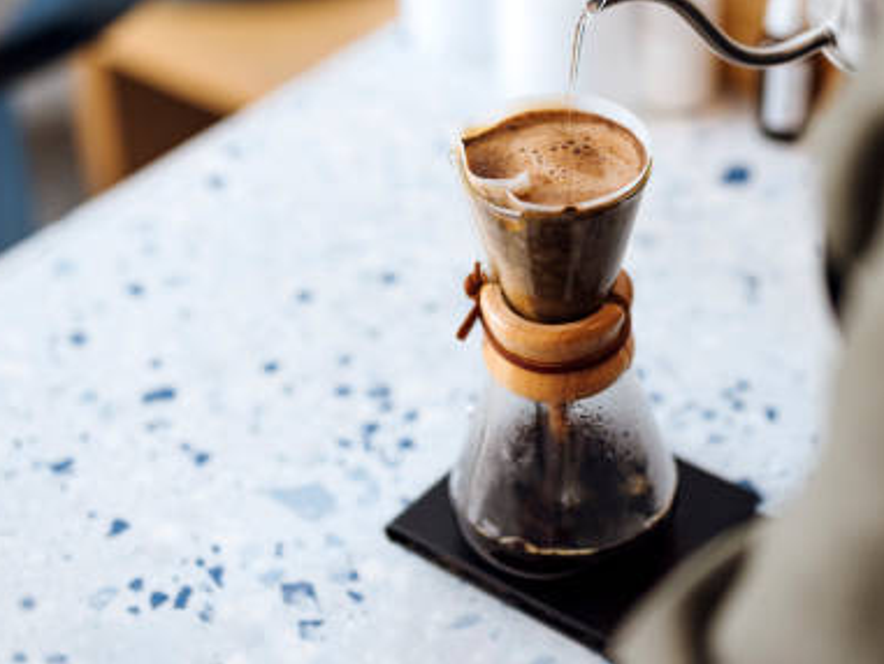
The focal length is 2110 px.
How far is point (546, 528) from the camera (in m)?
1.00
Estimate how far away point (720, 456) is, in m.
1.10
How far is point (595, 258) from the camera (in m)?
0.94
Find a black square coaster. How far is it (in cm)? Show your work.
Pixel: (590, 586)
Endpoints: (400, 544), (757, 507)
Size in the image = √((757 - 400)² + (544 - 507)²) = 359 px
True size ≈ 17.3 cm
Distance = focal length · true size / size in the image = 2110 · 17.3 / 359 = 101.7 cm
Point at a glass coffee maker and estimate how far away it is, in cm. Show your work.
Pixel: (555, 347)
Endpoints: (555, 100), (560, 574)
Size in the image = √((560 - 555)² + (574 - 100)²) = 474 px
True size ≈ 22.2 cm
Distance = focal length · true size / size in the image = 2110 · 22.2 / 474 = 98.8 cm
